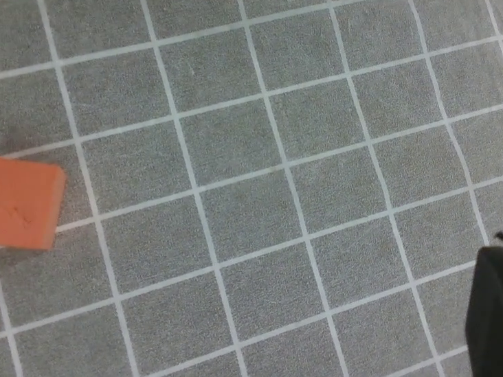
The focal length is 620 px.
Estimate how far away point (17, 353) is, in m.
0.281
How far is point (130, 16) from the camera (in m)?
0.318
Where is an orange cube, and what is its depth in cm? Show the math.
Location: (9, 200)
Edge pixels: (4, 246), (16, 159)
Size in the image = sqrt((16 - 4)^2 + (246 - 159)^2) = 88 px
Real size: about 3.6 cm
Depth = focal length * real size / size in the image = 620 * 3.6 / 88 = 25.4 cm
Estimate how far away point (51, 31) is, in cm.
30.8
